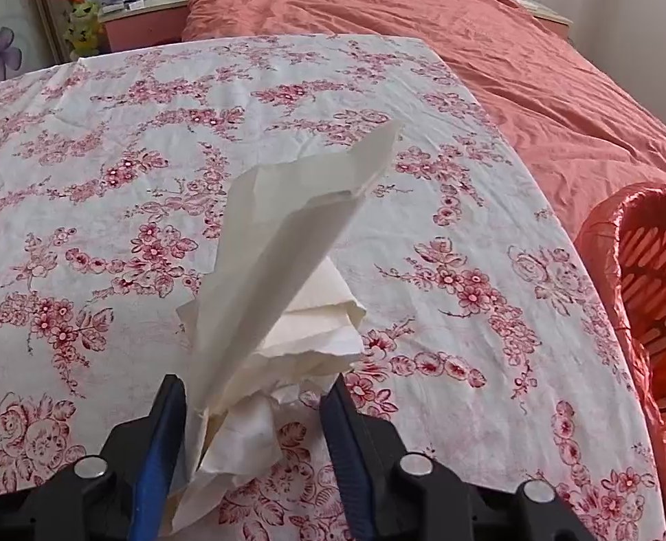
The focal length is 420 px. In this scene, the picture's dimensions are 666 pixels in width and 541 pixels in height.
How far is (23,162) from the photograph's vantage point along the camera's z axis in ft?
0.67

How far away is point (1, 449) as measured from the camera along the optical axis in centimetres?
10.0

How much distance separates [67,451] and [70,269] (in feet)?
0.27

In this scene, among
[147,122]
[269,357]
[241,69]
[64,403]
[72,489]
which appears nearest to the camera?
[72,489]

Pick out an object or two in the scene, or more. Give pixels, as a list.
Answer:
- crumpled white paper tissue (285, 302)

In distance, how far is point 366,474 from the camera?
0.07m

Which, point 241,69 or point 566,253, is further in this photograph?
point 241,69

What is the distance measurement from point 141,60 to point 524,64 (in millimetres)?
1142

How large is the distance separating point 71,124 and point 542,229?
11.40 inches

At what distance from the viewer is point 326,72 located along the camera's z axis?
0.28 m

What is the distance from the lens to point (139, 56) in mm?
312

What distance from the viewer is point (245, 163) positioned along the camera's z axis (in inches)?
8.03

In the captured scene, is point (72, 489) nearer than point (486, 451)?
Yes

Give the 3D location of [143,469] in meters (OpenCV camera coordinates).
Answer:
(-0.034, 0.037, 0.067)

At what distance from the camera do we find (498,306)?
15.6 cm

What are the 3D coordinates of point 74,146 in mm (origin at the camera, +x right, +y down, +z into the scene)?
(-153, -78, 215)

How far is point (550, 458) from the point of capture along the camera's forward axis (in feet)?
0.39

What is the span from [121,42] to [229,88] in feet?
5.77
